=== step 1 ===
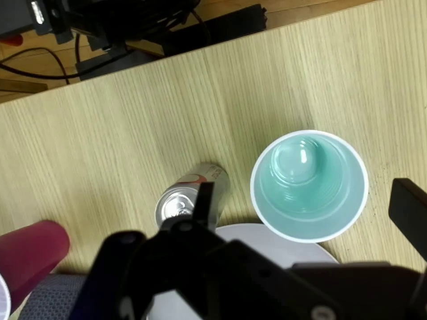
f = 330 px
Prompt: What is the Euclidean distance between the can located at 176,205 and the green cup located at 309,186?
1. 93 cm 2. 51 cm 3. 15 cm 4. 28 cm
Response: 3.

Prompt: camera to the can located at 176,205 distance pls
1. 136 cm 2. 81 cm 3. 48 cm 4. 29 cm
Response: 4.

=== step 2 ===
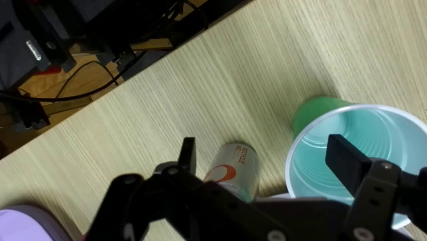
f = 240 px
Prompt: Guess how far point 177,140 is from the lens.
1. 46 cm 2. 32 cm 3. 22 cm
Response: 2.

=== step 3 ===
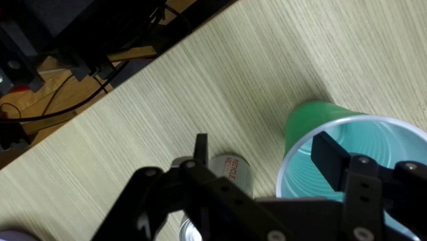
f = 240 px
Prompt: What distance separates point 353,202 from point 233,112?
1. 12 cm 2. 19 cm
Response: 2.

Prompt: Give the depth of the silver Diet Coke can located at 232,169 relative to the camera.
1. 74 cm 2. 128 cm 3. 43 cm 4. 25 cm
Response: 4.

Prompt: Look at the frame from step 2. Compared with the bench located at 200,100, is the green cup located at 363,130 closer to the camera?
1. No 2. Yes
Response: 2.

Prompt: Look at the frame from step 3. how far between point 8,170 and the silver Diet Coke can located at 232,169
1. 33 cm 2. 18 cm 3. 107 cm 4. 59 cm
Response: 1.

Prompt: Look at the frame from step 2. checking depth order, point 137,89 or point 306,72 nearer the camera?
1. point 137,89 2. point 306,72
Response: 2.

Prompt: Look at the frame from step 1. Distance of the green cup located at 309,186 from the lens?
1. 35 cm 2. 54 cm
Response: 1.

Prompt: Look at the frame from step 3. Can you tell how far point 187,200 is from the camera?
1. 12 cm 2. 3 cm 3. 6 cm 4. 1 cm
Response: 1.

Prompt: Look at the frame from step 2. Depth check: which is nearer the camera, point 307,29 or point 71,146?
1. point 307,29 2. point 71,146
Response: 1.

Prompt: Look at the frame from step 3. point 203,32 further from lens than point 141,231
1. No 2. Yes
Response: 2.

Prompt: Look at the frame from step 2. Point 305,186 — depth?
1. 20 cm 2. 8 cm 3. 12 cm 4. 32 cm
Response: 1.

